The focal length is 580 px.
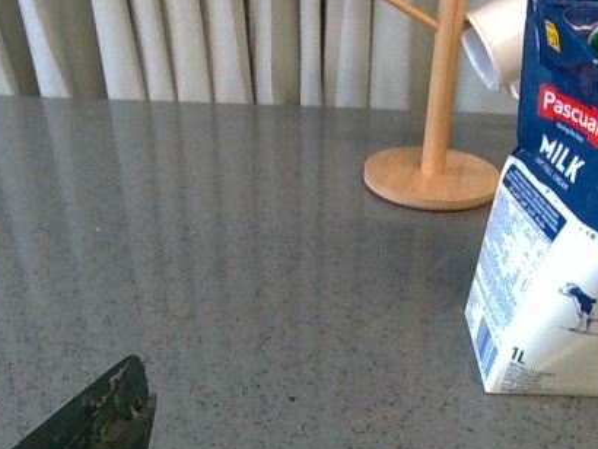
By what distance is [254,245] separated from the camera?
0.434 metres

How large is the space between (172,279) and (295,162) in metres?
0.230

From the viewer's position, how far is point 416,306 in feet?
1.206

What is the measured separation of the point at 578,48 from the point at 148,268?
29.4 centimetres

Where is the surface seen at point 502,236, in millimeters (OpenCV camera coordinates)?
(109, 7, 307)

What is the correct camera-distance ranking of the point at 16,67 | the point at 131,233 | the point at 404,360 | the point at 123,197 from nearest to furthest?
the point at 404,360, the point at 131,233, the point at 123,197, the point at 16,67

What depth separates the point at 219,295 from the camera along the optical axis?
37.7 centimetres

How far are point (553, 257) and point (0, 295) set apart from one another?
326mm

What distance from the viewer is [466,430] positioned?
0.276 m

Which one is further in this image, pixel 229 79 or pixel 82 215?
pixel 229 79

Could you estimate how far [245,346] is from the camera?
33.3 centimetres

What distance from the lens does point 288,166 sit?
0.572m

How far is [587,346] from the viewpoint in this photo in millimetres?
261

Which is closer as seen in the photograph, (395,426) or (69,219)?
(395,426)

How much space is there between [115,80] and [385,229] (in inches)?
17.79

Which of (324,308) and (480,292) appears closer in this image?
(480,292)

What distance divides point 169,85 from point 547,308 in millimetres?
602

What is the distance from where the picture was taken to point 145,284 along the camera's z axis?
38.6cm

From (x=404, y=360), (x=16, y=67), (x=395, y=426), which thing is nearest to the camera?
(x=395, y=426)

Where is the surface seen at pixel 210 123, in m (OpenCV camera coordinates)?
(-0.101, -0.116, 0.681)

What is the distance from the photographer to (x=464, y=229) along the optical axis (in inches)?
18.21

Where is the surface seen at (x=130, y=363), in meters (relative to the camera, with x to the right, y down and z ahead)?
(-0.027, 0.022, 0.094)

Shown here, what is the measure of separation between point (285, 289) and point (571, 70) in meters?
0.217
